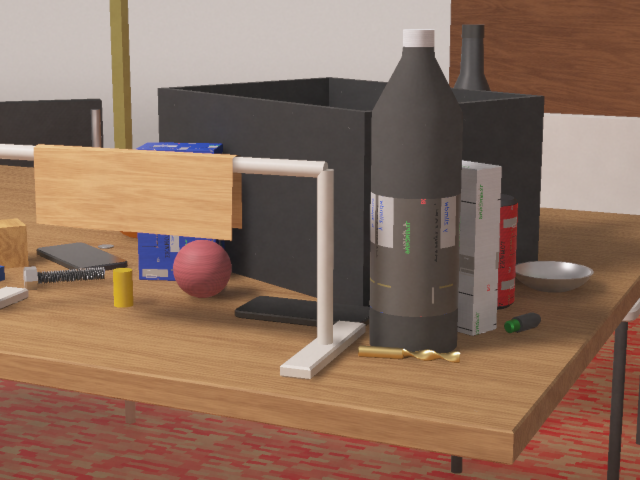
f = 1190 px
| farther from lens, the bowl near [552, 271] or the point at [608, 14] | The point at [608, 14]. |
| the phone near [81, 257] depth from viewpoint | 1.5 meters. |
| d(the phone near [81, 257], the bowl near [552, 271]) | 0.6 meters. |
